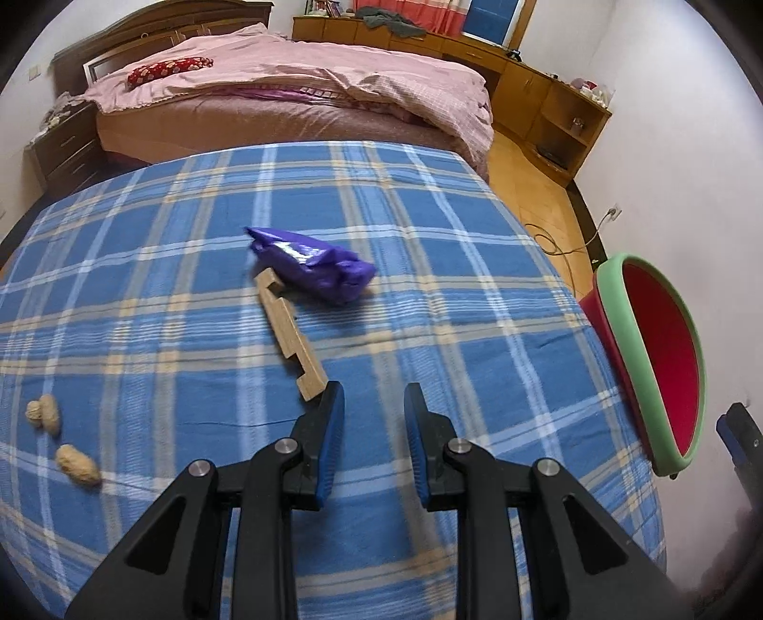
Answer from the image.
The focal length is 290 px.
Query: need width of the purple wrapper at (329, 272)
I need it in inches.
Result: 1.1
